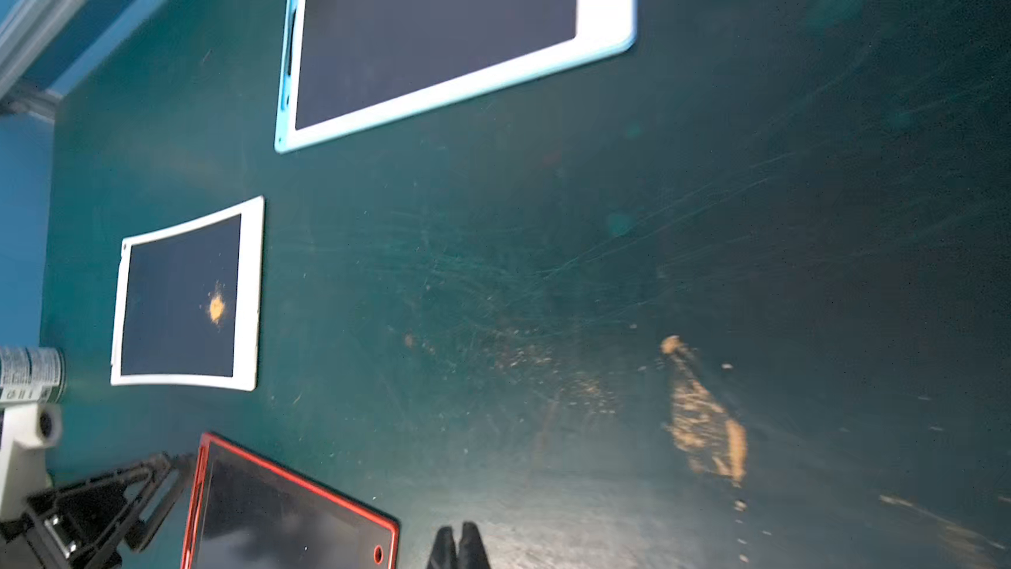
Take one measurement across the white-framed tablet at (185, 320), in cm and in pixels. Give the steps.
Physical size ≈ 15.6 cm
Opposite edges: (183, 384), (190, 221)
Size in pixels = √((190 − 183)² + (384 − 221)²) = 163 px
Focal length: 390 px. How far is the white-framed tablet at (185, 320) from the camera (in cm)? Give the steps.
Depth = focal length × physical size / size in pixels = 390 × 15.6 / 163 = 37.3 cm
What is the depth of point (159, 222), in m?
0.443
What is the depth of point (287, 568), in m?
0.298
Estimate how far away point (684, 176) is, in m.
0.197
